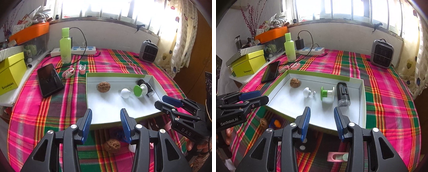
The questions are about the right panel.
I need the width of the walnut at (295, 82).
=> 3.0 cm
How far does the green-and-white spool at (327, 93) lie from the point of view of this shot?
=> 18.9 cm
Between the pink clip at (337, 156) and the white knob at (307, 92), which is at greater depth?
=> The white knob
